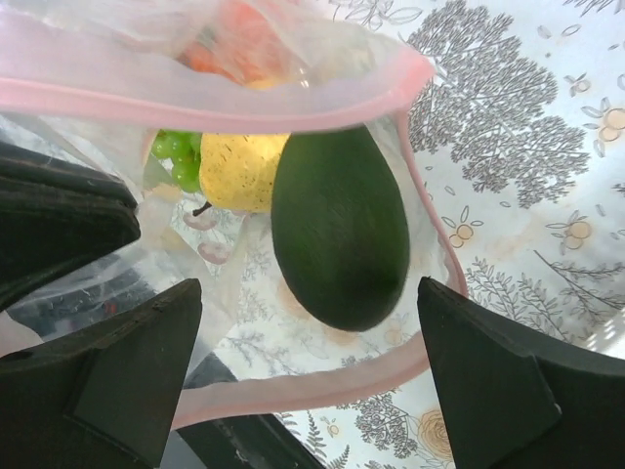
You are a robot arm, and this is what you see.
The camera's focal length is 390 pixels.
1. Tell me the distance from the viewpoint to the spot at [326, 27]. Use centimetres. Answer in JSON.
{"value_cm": 25.7}
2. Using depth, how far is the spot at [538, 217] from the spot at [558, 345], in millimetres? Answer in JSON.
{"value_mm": 162}
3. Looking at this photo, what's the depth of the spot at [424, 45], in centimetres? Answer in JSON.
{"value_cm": 23.3}
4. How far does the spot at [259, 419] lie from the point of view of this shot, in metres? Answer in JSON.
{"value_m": 0.352}
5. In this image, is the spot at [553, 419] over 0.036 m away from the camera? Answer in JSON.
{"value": true}
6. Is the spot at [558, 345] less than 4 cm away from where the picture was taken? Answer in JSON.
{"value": false}
